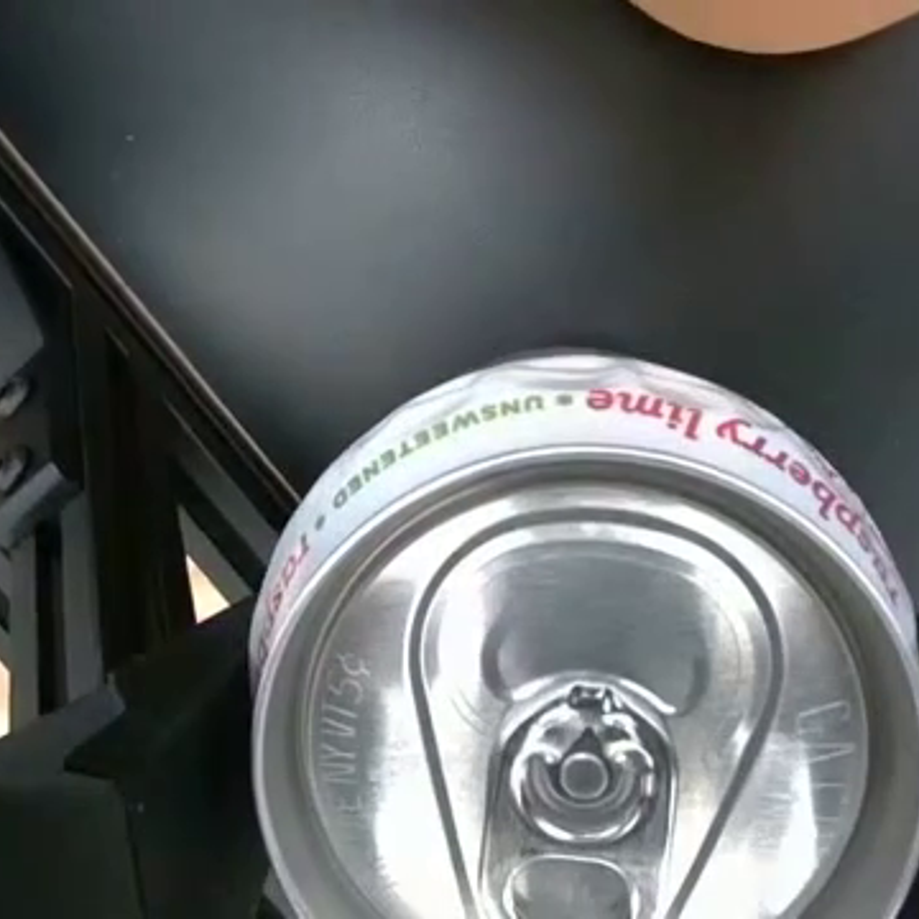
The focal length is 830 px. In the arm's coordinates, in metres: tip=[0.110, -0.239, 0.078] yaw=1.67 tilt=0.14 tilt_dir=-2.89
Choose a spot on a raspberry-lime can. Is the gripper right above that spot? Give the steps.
Raspberry-lime can: at (588, 677)
Spot straight below the gripper: (557, 612)
Offset right in the image ≈ 0.000 m
Offset up in the image ≈ 0.007 m (as if seen from straight overhead; perspective puts the point's pixel below the landing spot)
Image right, in the arm's axes = (cos(yaw), sin(yaw)) = (cos(1.67), sin(1.67)) = (-0.099, 0.995)
Image up, in the arm's axes = (-sin(yaw), cos(yaw)) = (-0.995, -0.099)
Move = offset right × image right + offset up × image up = 0.000 × (-0.099, 0.995) + 0.007 × (-0.995, -0.099) = (-0.007, -0.001) m
Target = tip + move = (0.110, -0.239) + (-0.007, -0.001) = (0.103, -0.240) m
Length of the move = √((-0.007)² + (-0.001)²) = 0.007 m
Lined up (within 0.02 m)? 0.007 < 0.02, so yes
